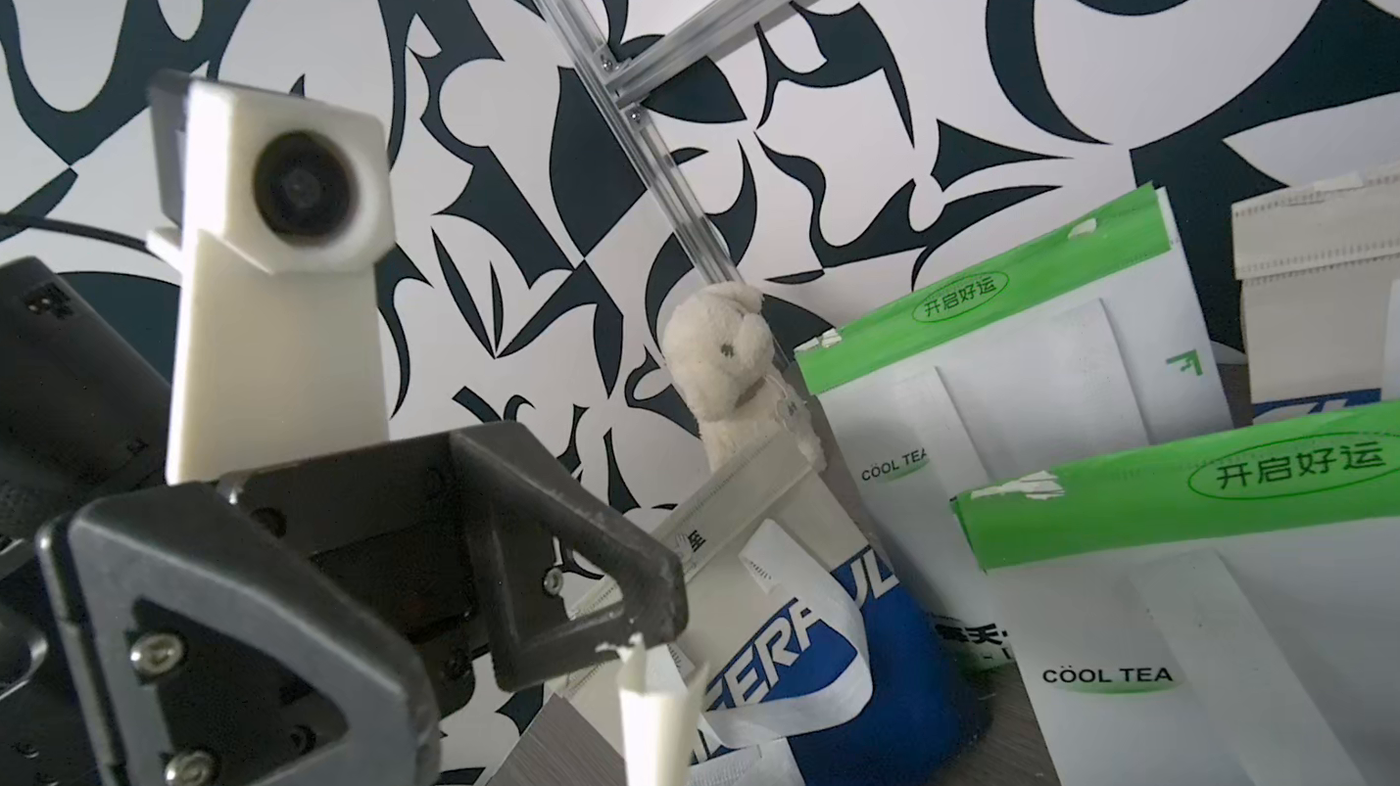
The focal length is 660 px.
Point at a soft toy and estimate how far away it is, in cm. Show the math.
Position in the image: (716, 344)
Endpoints: (688, 407), (778, 372)
Size in the image = √((778 - 688)² + (407 - 372)²) = 97 px
Actual size ≈ 10.4 cm
Distance = focal length · actual size / size in the image = 660 · 10.4 / 97 = 70.8 cm
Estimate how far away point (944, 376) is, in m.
0.391
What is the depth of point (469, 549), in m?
0.171
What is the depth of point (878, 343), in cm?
39.5
